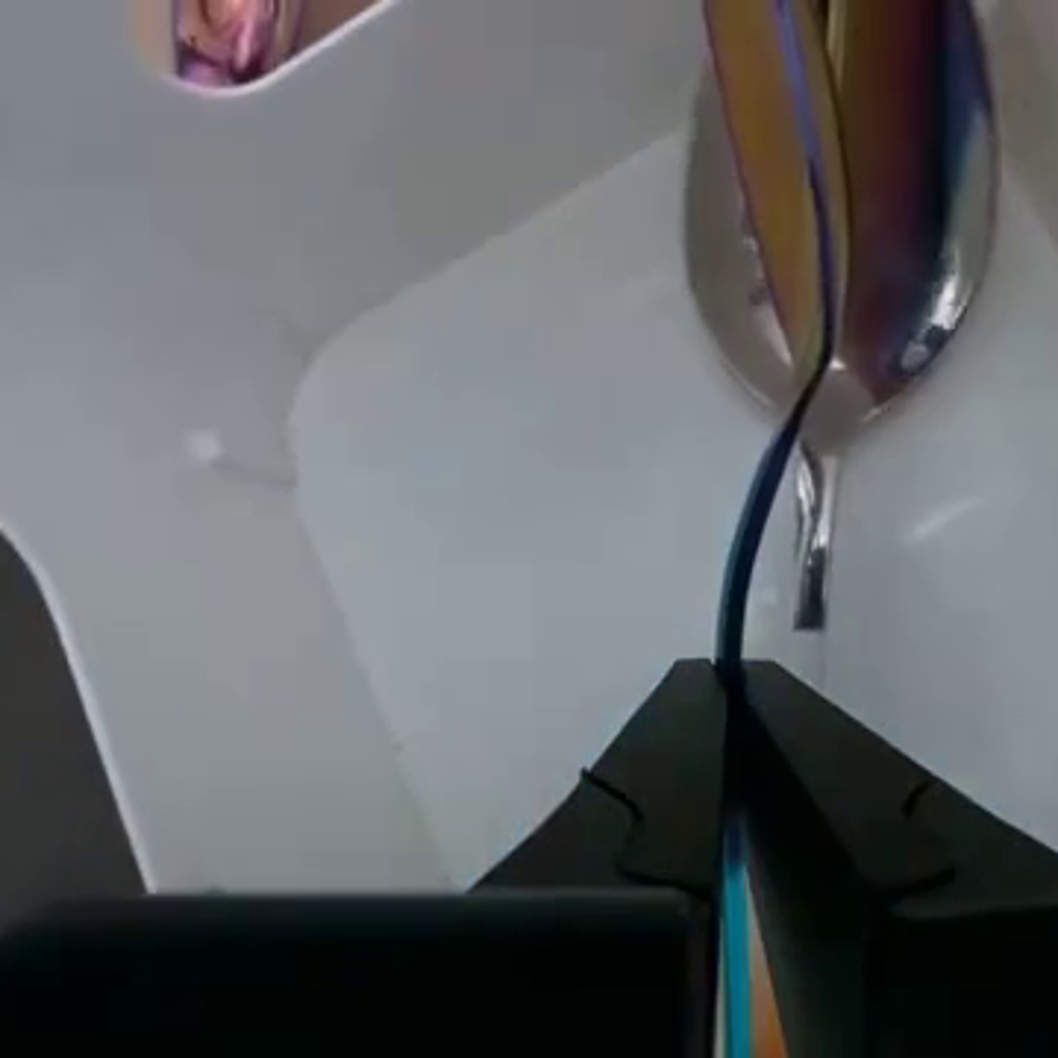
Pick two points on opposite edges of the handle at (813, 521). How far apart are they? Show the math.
True span ≈ 2.4 cm
Endpoints: (804, 630), (819, 455)
Span in the image = √((819 − 804)² + (630 − 455)²) = 176 px
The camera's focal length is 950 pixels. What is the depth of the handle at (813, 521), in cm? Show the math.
Depth = focal length × true span ÷ span in the image = 950 × 2.4 ÷ 176 = 13.0 cm
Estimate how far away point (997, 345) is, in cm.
12.5
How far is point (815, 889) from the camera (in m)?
0.072
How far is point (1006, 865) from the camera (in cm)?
6.1
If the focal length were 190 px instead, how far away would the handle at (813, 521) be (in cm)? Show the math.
Depth = focal length × true span ÷ span in the image = 190 × 2.4 ÷ 176 = 2.6 cm
